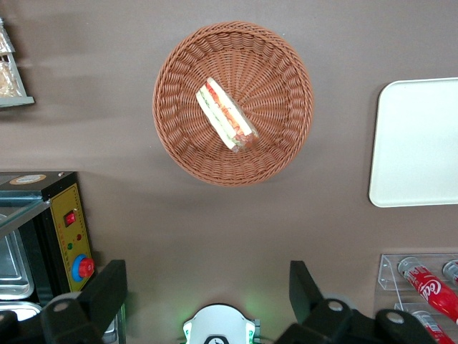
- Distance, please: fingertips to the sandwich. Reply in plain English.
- Something like 33.9 cm.
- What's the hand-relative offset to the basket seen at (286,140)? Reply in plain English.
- Move 12.3 cm right, 5.8 cm up and 39.4 cm forward.
